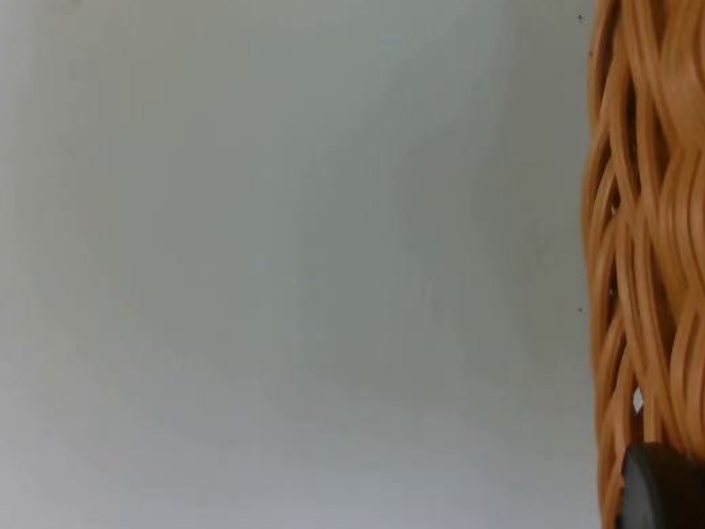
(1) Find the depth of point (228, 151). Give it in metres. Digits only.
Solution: 0.283
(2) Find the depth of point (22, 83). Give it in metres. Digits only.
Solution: 0.265
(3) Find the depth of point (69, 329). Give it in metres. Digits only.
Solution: 0.259
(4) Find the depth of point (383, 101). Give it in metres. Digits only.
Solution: 0.305
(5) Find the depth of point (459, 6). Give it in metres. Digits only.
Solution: 0.322
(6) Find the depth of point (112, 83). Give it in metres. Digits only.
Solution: 0.274
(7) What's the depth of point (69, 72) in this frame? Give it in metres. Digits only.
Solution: 0.270
